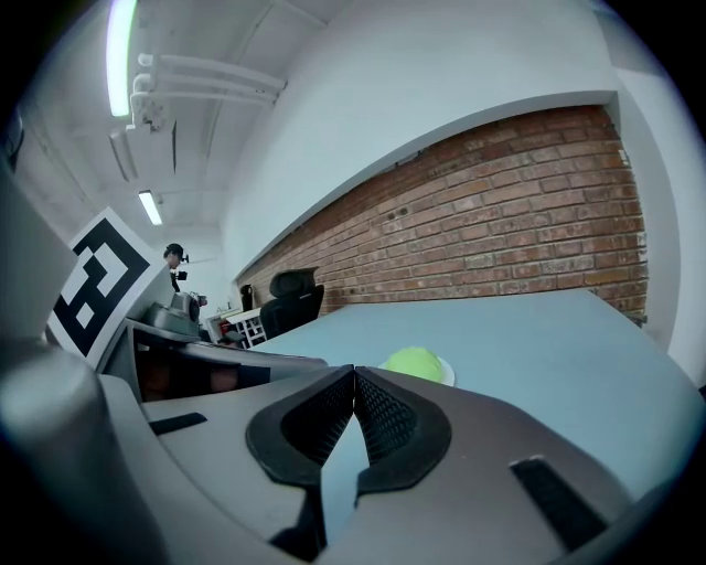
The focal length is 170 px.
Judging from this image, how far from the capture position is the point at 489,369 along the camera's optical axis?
0.234 m

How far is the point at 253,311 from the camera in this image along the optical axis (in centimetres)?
200.0

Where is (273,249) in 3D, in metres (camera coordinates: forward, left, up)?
(1.716, 0.911, 0.375)

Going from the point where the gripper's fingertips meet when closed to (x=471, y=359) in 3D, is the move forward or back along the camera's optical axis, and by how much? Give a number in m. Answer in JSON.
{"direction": "forward", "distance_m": 0.172}

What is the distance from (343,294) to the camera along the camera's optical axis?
1096 millimetres

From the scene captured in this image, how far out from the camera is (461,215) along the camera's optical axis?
22.10 inches

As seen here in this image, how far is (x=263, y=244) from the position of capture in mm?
1555

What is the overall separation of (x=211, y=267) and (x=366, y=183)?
430.8cm

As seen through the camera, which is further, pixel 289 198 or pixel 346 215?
pixel 289 198

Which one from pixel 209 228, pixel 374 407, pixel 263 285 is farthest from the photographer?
pixel 209 228

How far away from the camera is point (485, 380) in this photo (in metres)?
0.213

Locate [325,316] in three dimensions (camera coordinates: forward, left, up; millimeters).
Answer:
(913, 165, -181)

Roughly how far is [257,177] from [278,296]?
1.436 meters

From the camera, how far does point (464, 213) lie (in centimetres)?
55.1

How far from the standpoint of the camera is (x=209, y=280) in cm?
323.9

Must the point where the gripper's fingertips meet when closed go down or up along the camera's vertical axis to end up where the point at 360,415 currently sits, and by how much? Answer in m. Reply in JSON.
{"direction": "down", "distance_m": 0.034}

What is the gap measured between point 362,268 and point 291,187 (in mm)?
774

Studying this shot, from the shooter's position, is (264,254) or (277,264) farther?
(264,254)

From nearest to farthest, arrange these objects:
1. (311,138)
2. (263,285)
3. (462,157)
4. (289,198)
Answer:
(462,157)
(311,138)
(289,198)
(263,285)

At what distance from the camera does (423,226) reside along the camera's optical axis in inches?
26.57

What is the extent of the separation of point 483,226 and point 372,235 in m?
0.520

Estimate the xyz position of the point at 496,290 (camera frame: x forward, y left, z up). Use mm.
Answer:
(527, -542, -27)

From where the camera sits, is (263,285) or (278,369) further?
(263,285)

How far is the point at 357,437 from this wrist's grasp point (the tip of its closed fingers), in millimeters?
174

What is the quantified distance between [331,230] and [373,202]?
0.352 m

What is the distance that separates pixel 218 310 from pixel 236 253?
202.6cm

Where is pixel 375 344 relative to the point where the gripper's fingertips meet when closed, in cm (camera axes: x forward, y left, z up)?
(35.2, -6.4, -12.1)
